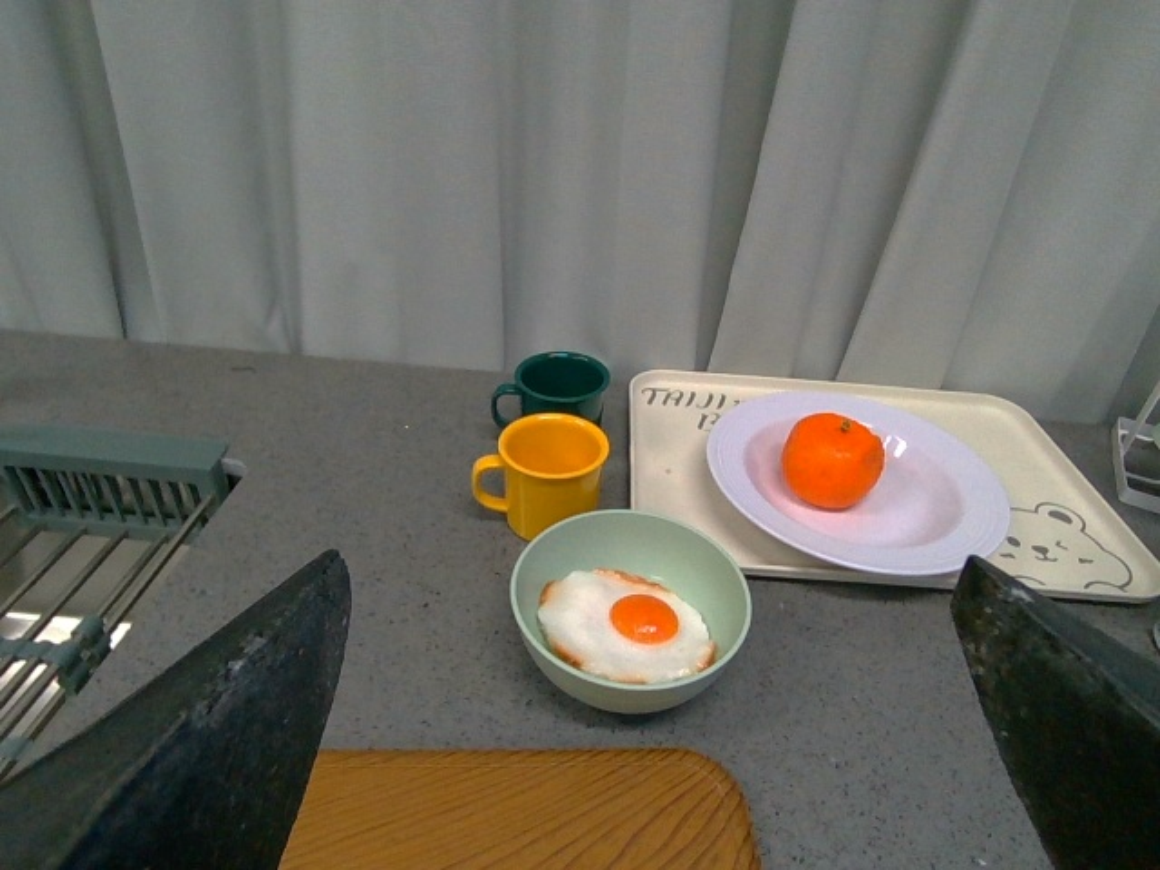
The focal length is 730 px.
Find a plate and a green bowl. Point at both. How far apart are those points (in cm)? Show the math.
Plate: pixel (936, 508), depth ≈ 57.3 cm
Green bowl: pixel (658, 548), depth ≈ 46.3 cm
Gap in the image plane ≈ 23.4 cm
Depth gap = 57.3 - 46.3 = 11.0 cm
Straight-line distance = sqrt(gap in the image plane^2 + depth gap^2) = sqrt(23.4^2 + 11.0^2) = 25.9 cm
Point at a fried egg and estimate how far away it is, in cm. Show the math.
Location: (613, 624)
Edge pixels: (538, 605), (714, 649)
Apparent size = sqrt((714 - 538)^2 + (649 - 605)^2) = 181 px
Actual size ≈ 10.6 cm
Depth = focal length * actual size / apparent size = 730 * 10.6 / 181 = 42.8 cm
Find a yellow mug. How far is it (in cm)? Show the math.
Location: (553, 454)
Edge pixels: (508, 518), (589, 422)
Apparent size = sqrt((589 - 508)^2 + (518 - 422)^2) = 126 px
Actual size ≈ 9.0 cm
Depth = focal length * actual size / apparent size = 730 * 9.0 / 126 = 52.1 cm
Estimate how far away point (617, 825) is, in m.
0.340
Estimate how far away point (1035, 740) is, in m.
0.083
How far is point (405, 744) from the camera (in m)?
0.381
